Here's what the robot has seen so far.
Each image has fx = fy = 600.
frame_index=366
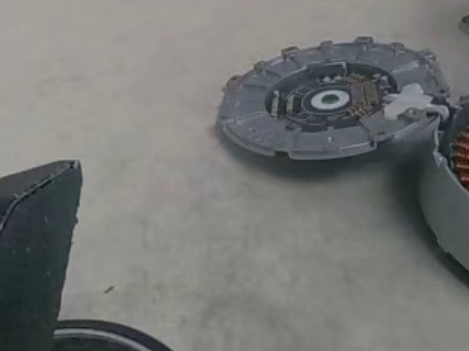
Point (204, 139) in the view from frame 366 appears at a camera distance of 0.219 metres.
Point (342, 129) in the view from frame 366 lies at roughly 0.196 metres from the camera.
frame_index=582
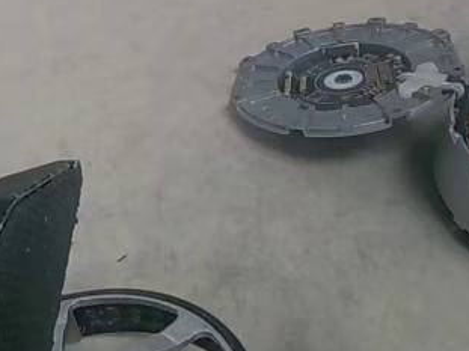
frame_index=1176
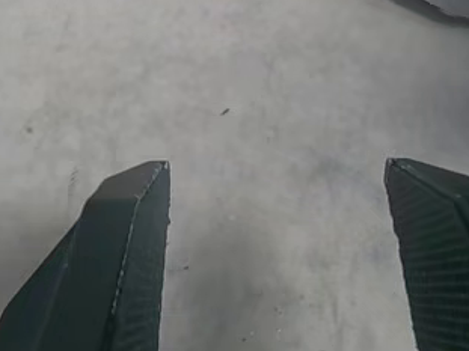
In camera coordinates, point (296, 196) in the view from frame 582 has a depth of 0.191 metres.
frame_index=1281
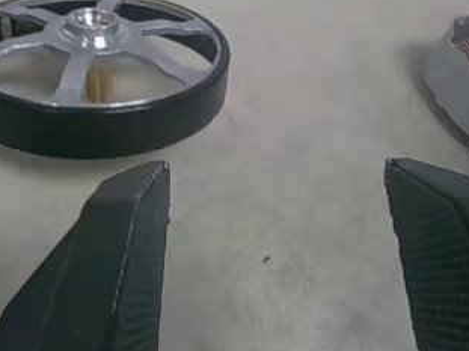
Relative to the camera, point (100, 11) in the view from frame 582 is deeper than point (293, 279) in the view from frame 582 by 0.112 metres.
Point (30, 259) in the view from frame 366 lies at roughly 0.078 metres from the camera.
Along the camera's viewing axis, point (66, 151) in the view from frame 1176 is 0.140 metres out.
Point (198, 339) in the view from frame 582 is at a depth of 0.140 metres.
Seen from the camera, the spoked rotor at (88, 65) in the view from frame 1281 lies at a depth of 0.182 metres.
